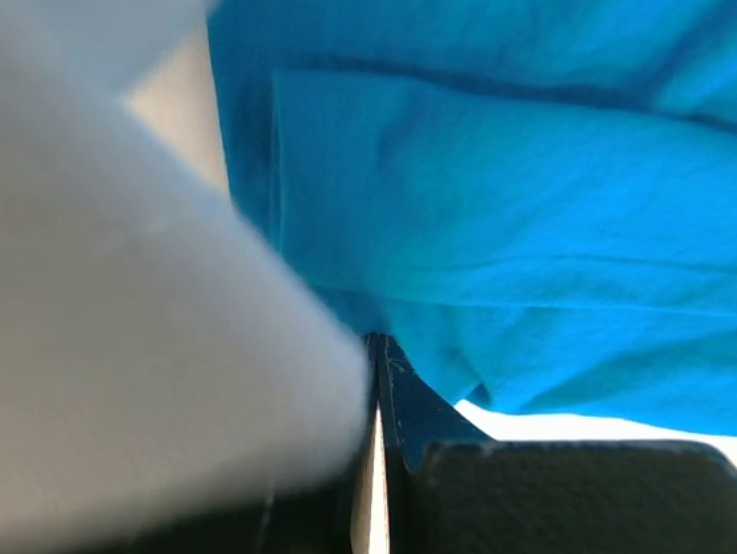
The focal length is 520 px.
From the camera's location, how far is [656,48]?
117 mm

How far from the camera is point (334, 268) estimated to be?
142 millimetres

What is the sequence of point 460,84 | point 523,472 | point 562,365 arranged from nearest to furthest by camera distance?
point 523,472, point 460,84, point 562,365

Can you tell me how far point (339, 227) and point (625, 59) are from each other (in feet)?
0.257

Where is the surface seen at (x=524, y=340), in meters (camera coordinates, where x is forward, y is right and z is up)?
(0.152, 0.046, -0.019)

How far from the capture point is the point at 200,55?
0.411 feet

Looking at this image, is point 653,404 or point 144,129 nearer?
point 144,129

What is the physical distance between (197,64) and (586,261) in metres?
0.111

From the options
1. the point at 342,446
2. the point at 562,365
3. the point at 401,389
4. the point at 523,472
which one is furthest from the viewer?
the point at 562,365

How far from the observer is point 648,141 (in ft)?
0.408

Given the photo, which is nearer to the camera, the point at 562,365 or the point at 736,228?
the point at 736,228

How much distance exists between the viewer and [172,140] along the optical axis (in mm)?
137

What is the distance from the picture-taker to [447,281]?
0.140 meters

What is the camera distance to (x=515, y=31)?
11.7 centimetres

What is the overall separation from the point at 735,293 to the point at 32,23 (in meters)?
0.192

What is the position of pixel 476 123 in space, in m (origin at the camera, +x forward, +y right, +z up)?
(0.124, 0.026, 0.036)

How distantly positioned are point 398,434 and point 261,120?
3.50 inches

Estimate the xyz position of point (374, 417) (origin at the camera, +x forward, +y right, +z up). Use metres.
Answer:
(0.089, 0.001, -0.024)

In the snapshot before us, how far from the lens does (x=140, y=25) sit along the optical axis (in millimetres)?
123

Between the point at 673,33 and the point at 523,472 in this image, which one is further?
the point at 673,33

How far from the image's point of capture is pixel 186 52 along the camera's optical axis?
12.5cm

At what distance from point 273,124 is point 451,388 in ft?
0.302
